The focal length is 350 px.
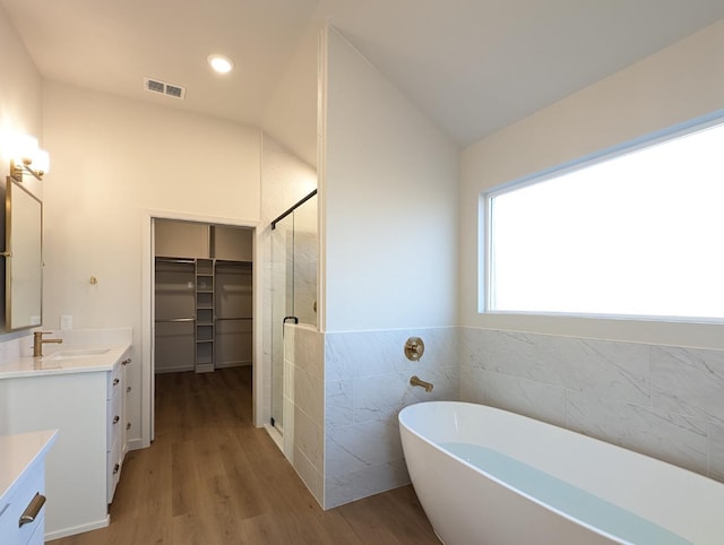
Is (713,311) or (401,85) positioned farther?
(401,85)

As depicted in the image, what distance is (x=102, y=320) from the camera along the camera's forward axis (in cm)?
294

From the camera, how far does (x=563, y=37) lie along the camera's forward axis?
178 centimetres

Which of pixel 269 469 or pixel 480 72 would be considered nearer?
pixel 480 72

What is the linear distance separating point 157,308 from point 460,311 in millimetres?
5186

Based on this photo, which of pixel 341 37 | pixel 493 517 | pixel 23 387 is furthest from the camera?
pixel 341 37

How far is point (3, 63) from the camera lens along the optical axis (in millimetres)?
2123

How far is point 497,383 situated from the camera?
2434 millimetres

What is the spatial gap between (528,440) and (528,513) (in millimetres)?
876

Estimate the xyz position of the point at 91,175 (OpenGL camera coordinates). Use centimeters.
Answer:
(-228, 81, -294)

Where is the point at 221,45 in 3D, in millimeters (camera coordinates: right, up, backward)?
(-984, 1584, -2439)

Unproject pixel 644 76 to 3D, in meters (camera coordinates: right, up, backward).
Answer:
(1.38, 0.96, -1.71)

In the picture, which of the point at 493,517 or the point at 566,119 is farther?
the point at 566,119

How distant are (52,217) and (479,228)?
133 inches

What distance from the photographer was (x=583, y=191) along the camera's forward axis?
6.81 ft

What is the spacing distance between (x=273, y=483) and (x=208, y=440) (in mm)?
1057

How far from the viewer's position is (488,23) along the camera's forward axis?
188cm

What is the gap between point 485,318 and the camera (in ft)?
8.36

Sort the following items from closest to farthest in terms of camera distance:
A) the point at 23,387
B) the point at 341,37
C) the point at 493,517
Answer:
the point at 493,517 → the point at 23,387 → the point at 341,37

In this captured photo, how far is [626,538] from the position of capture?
4.72ft

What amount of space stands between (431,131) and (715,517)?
8.32ft

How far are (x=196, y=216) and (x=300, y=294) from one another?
4.45 ft

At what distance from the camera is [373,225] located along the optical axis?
7.76ft
